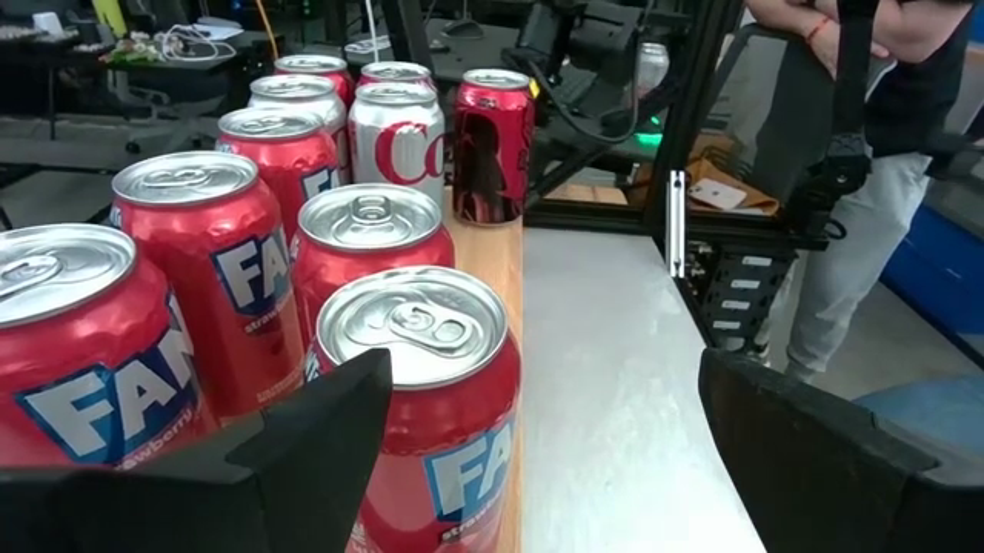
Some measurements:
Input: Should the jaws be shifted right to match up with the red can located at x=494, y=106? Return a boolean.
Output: False
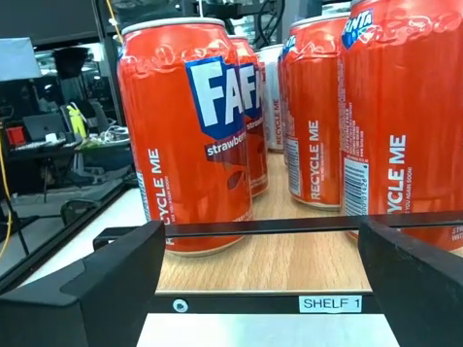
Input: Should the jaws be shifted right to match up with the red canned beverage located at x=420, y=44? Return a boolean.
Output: True
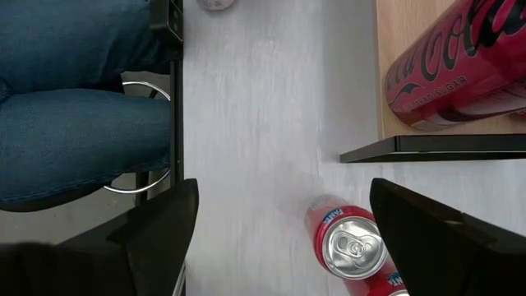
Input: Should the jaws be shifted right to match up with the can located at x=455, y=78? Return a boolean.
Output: True
